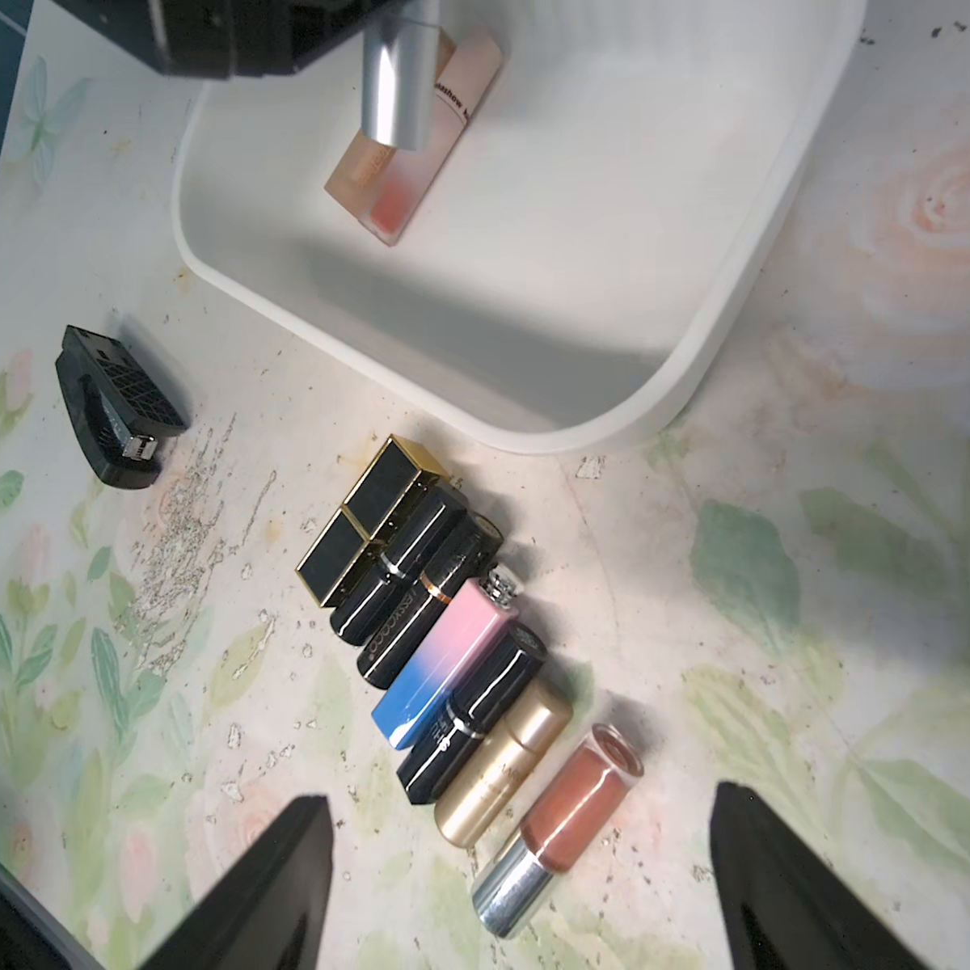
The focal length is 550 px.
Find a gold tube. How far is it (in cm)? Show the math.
Position in the image: (508, 756)
Endpoints: (443, 836), (557, 693)
Span in pixels = √((557 - 443)² + (836 - 693)²) = 183 px
Real span ≈ 6.7 cm
Distance = focal length · real span / span in pixels = 550 · 6.7 / 183 = 20.1 cm
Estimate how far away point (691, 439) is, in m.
0.20
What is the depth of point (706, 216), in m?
0.21
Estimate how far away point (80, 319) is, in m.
0.38
